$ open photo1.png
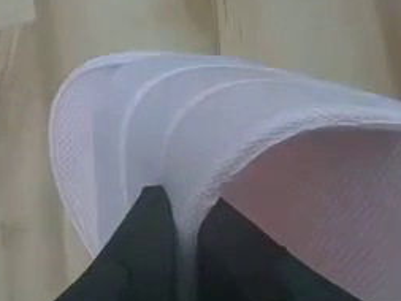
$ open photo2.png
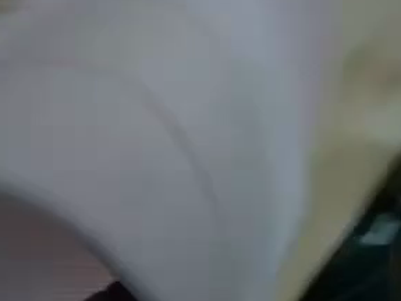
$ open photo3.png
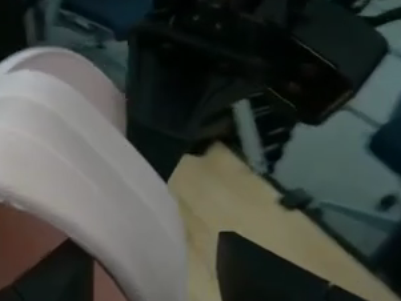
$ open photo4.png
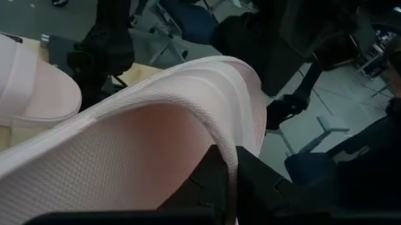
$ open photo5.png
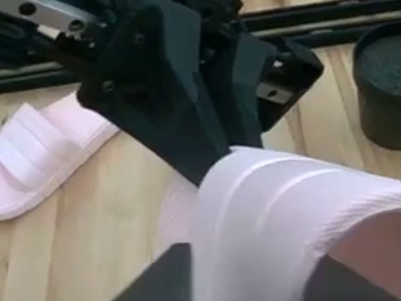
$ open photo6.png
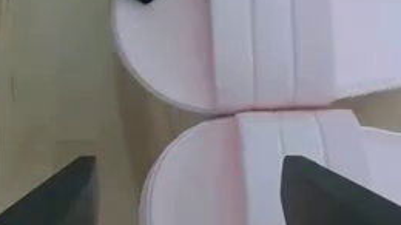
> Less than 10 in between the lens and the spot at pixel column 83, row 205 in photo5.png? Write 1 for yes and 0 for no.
0
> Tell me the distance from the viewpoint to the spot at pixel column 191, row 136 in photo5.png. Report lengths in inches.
7.7 in
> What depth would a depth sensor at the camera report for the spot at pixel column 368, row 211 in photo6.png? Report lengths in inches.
3.2 in
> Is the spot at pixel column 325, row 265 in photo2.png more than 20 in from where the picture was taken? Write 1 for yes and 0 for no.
0
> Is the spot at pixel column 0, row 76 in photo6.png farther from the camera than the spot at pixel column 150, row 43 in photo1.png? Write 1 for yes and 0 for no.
1
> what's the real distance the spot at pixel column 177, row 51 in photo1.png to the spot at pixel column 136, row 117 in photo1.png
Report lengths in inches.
9.6 in
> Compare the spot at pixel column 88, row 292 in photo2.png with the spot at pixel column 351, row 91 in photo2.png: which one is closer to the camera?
The spot at pixel column 88, row 292 in photo2.png
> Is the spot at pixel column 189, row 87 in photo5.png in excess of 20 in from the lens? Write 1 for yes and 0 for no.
0
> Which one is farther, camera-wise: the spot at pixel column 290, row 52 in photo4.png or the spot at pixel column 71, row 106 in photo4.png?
The spot at pixel column 71, row 106 in photo4.png
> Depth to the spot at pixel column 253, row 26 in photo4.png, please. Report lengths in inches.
9.4 in
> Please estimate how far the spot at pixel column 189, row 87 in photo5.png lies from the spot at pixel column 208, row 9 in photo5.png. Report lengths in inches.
2.2 in
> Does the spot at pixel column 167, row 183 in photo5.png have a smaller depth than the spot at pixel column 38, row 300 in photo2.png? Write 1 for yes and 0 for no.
0
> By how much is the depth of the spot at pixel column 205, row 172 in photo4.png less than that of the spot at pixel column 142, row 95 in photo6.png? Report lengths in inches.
16.1 in
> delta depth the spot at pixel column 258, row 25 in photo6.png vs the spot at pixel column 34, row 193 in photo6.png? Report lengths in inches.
8.3 in
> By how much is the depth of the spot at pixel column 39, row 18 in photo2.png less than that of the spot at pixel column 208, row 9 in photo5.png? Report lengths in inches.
4.5 in
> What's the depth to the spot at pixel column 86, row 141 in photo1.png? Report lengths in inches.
6.9 in
